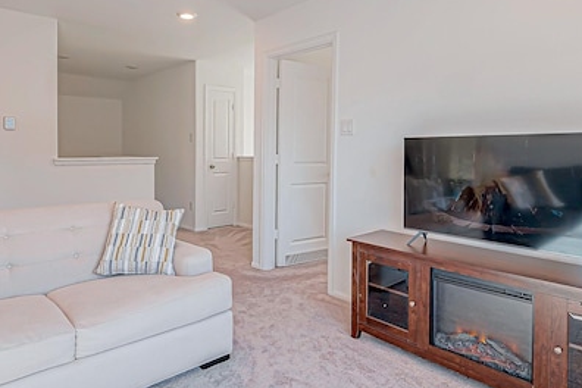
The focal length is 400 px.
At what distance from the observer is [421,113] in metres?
2.64

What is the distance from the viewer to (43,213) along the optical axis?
214 cm

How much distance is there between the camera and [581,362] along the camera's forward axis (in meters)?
1.83

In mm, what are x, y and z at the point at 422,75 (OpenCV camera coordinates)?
(817, -756, 2613)

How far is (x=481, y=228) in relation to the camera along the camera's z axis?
225 centimetres

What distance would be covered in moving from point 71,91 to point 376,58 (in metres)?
5.91

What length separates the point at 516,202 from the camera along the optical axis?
211 cm

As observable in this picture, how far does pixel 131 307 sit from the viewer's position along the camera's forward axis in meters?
1.80

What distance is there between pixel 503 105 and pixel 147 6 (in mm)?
2801

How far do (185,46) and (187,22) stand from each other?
90 cm

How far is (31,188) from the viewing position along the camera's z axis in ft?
11.6

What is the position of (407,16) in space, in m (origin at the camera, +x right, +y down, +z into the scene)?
(0.75, -1.16, 2.65)

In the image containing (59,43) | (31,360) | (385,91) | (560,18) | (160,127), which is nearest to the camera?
(31,360)

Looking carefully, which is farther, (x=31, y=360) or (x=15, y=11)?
(x=15, y=11)

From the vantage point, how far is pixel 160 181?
6234mm

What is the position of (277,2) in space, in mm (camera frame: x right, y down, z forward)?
(-125, -1603, 3262)

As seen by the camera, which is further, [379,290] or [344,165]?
[344,165]

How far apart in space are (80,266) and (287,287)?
5.74 ft

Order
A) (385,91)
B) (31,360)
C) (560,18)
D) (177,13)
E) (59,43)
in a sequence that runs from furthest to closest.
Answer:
(59,43) > (177,13) > (385,91) > (560,18) > (31,360)

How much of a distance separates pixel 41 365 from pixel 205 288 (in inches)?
30.8

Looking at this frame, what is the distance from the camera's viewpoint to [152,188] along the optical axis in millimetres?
4346

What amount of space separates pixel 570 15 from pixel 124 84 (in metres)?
6.53
